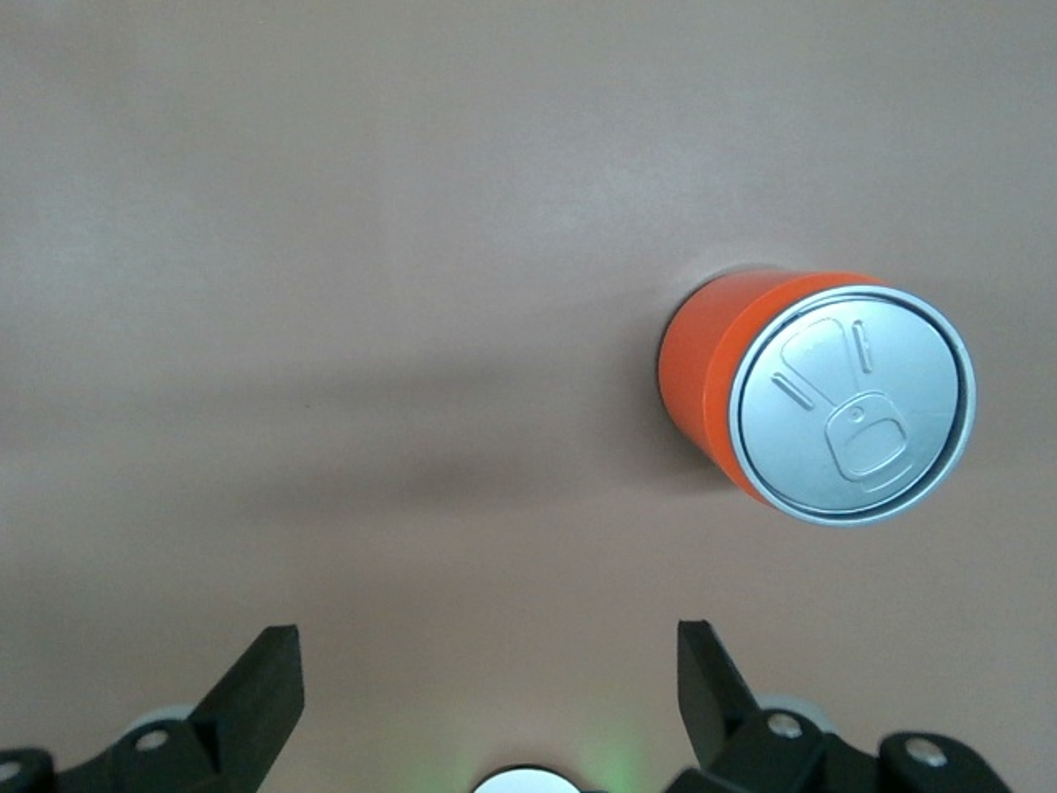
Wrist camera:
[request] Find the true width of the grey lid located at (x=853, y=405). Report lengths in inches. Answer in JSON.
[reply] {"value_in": 6.5}
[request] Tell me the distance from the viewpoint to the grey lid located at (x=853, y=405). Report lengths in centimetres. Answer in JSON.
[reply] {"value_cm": 42.1}
